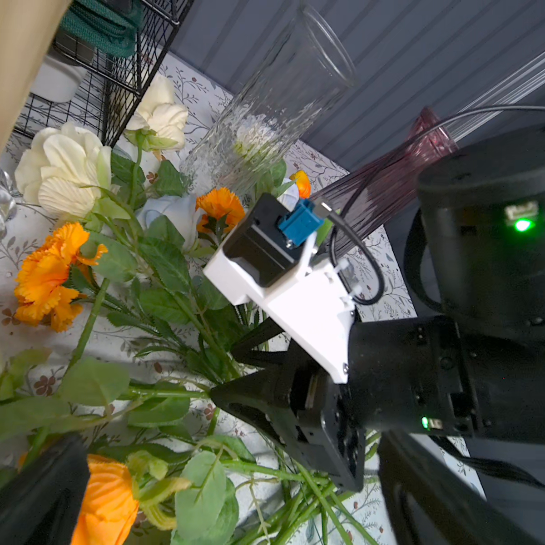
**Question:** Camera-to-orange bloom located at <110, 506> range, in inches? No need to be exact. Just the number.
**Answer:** 6

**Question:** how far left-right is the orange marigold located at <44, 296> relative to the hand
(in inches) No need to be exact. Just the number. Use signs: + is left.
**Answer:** +5

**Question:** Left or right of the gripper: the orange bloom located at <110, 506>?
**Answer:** left

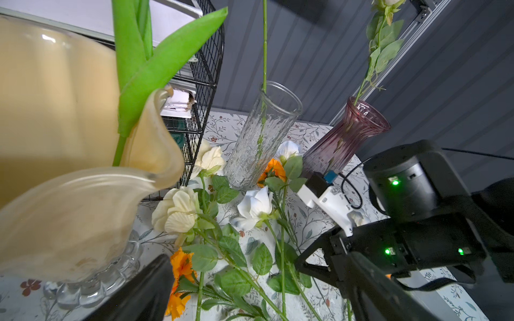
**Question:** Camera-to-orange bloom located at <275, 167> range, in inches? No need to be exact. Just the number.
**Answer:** 16

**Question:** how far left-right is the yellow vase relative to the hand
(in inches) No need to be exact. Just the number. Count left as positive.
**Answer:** +3

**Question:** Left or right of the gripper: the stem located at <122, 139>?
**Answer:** left

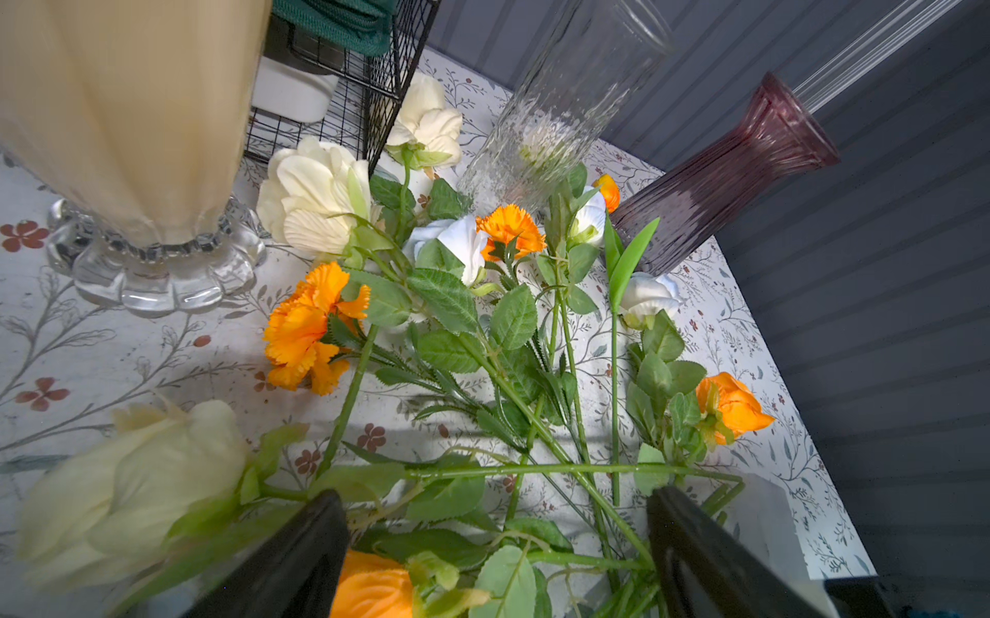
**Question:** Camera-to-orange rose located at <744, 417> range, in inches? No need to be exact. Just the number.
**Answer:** 13

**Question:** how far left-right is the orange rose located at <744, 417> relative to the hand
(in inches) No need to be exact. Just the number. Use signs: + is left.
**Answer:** -10

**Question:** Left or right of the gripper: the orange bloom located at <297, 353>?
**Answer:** left

